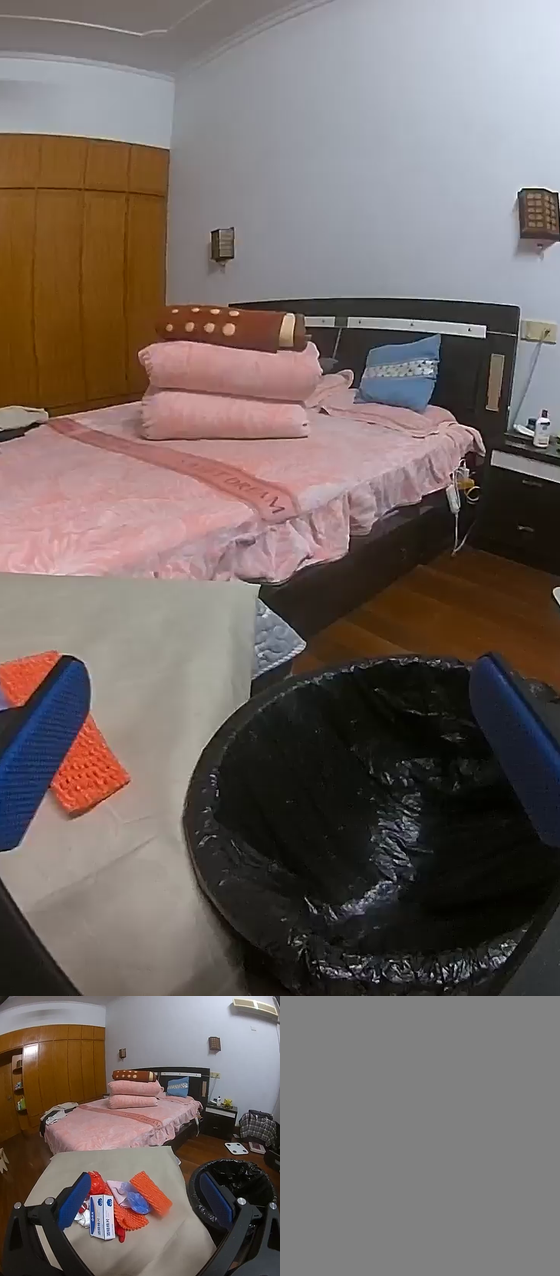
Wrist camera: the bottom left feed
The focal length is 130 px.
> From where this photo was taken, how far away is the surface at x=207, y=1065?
1.79 m
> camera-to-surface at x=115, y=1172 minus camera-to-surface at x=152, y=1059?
-1.96 m
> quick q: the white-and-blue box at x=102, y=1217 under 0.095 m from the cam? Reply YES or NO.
NO
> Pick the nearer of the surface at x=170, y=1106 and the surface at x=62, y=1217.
The surface at x=62, y=1217
